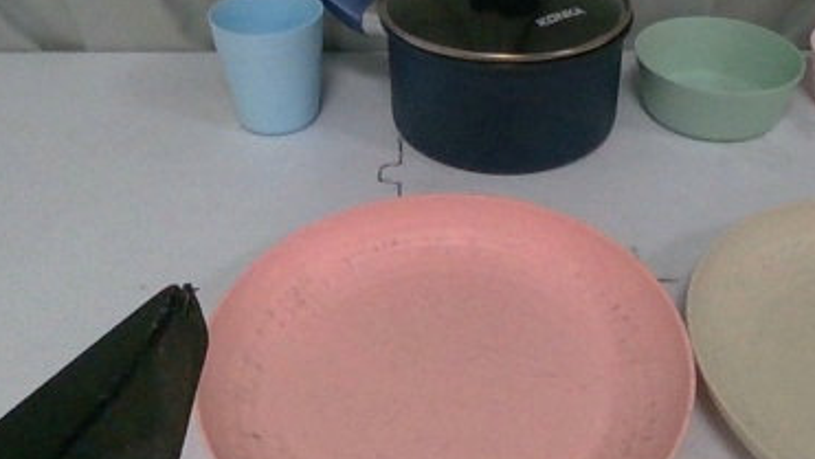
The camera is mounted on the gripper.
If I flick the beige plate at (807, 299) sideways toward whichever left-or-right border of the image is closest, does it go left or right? right
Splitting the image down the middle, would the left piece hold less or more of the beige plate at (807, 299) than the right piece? less
